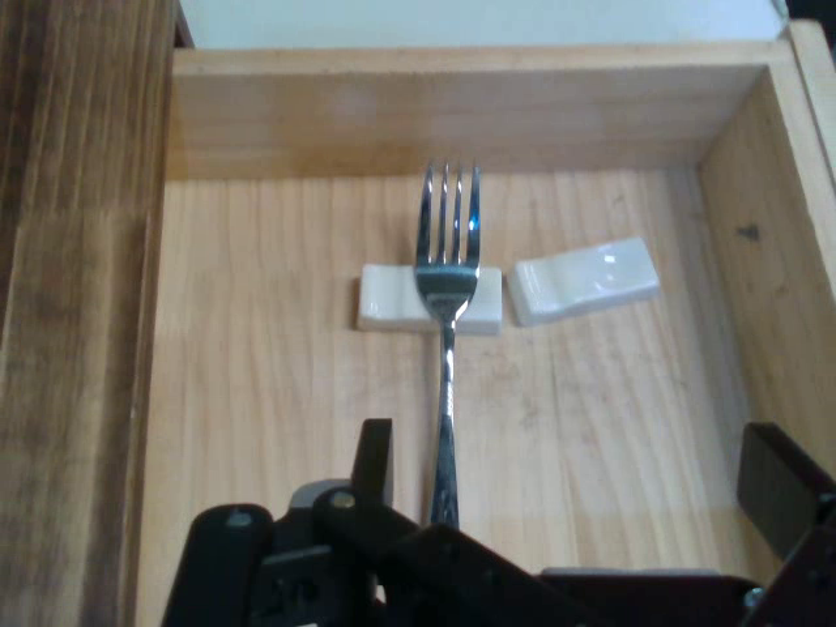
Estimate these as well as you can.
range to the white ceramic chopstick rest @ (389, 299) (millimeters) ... 397
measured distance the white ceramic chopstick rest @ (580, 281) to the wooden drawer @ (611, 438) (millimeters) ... 81
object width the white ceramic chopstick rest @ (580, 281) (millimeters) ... 34
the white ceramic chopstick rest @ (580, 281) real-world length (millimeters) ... 75
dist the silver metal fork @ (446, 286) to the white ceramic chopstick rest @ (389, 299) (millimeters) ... 29
